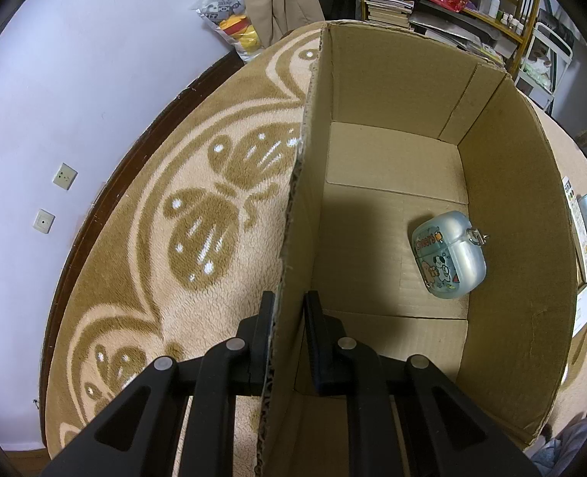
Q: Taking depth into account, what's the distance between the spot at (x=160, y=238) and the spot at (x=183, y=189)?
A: About 58 mm
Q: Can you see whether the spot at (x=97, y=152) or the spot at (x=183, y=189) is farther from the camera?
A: The spot at (x=97, y=152)
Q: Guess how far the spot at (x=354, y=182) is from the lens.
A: About 186 mm
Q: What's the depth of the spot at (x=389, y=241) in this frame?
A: About 170 mm
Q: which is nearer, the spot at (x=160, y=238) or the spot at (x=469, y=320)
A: The spot at (x=469, y=320)
